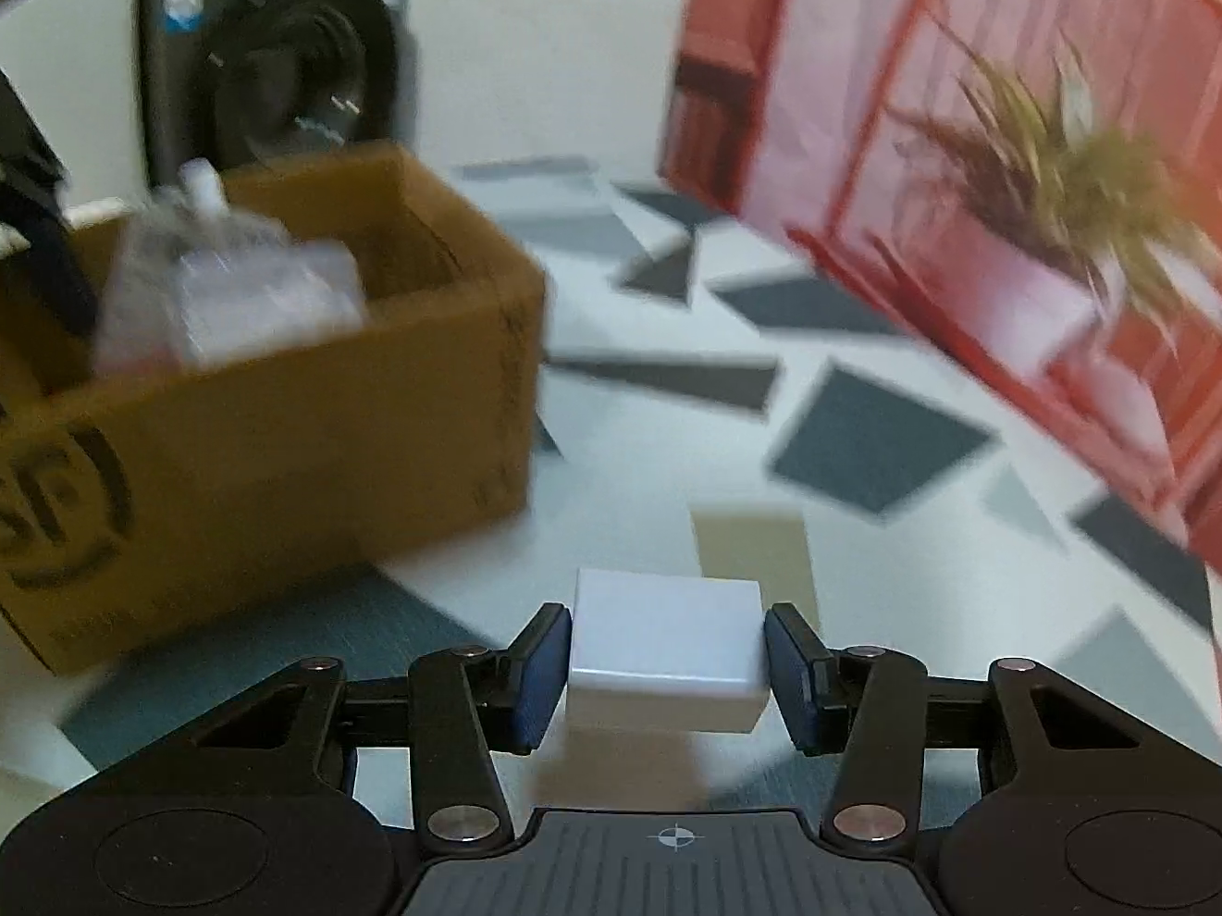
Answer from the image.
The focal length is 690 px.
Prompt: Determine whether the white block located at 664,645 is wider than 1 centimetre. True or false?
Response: true

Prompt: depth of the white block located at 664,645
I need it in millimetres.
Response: Estimated at 126 millimetres.

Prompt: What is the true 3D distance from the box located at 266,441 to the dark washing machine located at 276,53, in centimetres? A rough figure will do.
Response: It comes to 127 centimetres.

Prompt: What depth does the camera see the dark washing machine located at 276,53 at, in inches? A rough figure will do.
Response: Somewhere near 39 inches.

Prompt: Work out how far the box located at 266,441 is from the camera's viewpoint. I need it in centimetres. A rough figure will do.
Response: Roughly 18 centimetres from the viewpoint.

